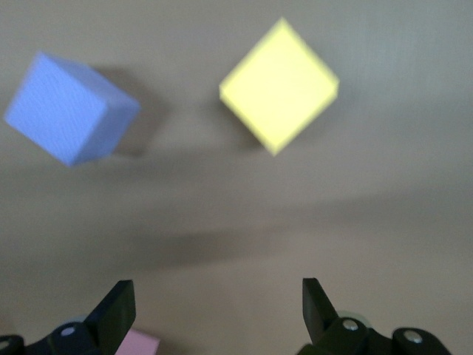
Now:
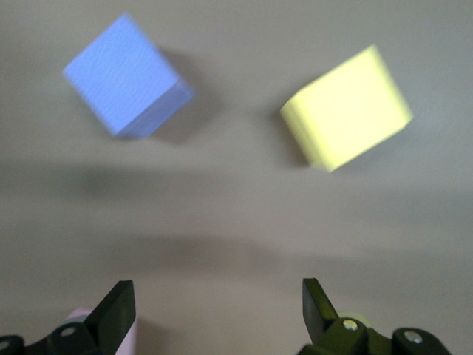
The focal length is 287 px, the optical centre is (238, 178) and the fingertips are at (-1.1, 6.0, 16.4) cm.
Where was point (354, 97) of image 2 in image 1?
[278, 76]
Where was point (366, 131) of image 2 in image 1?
[298, 105]
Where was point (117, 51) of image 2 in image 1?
[45, 89]
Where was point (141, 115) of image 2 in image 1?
[86, 142]
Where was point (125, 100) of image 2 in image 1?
[66, 134]
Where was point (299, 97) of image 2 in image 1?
[227, 91]
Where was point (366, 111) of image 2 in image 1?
[292, 86]
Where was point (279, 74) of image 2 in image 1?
[215, 62]
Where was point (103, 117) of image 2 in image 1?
[52, 153]
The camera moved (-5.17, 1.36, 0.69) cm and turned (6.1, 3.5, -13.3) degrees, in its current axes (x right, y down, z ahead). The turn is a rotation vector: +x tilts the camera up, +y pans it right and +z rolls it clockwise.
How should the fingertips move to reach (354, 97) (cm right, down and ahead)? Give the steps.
In image 1: (278, 76)
Lens distortion: small
With the camera's turn undone = (278, 76) rotated by (-6.1, -3.5, 13.3) degrees = (278, 119)
Parallax in x = 278 − 354 = -76 px
Pixels from centre = 278 − 238 = 40 px
Depth = (focal length × move right − pixels from centre × move ahead) / parallax = (287 × (-5.17) − 40 × 0.69) / (-76) = (-1483.79 − 27.6) / (-76) = -1511.39 / (-76) = 19.9 cm
Right of the camera = (x − centre x) × depth / focal length = (354 − 238) × 19.9 / 287 = 8.0 cm
Down from the camera = (y − centre y) × depth / focal length = (97 − 178) × 19.9 / 287 = -5.6 cm
From the fingertips = (right, down, depth) − fingertips = (8.0, -5.6, 19.9) − (-1.1, 6.0, 16.4) = (9.1, -11.6, 3.5) cm
Between the fingers? no
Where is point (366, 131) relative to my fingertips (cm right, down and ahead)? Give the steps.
In image 1: (298, 105)
Lens distortion: small
With the camera's turn undone = (298, 105) rotated by (-6.1, -3.5, 13.3) degrees = (290, 150)
Parallax in x = 290 − 366 = -76 px
Pixels from centre = 290 − 238 = 52 px
Depth = (focal length × move right − pixels from centre × move ahead) / parallax = (287 × (-5.17) − 52 × 0.69) / (-76) = (-1483.79 − 35.88) / (-76) = -1519.67 / (-76) = 20.0 cm
Right of the camera = (x − centre x) × depth / focal length = (366 − 238) × 20.0 / 287 = 8.9 cm
Down from the camera = (y − centre y) × depth / focal length = (131 − 178) × 20.0 / 287 = -3.3 cm
From the fingertips = (right, down, depth) − fingertips = (8.9, -3.3, 20.0) − (-1.1, 6.0, 16.4) = (10.0, -9.3, 3.6) cm
Between the fingers? no
